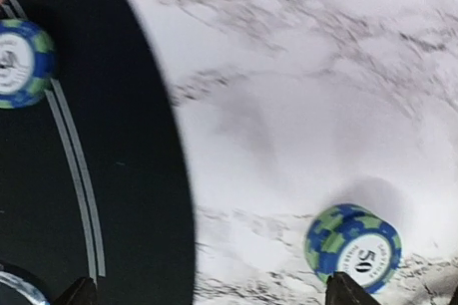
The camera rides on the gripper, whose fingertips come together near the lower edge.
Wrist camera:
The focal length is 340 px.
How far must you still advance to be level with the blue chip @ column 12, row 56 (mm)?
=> Looks like 71 millimeters.
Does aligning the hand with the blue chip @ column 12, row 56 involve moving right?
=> nope
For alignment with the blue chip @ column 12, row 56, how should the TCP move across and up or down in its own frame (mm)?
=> The gripper should go 87 millimeters left and 56 millimeters up.
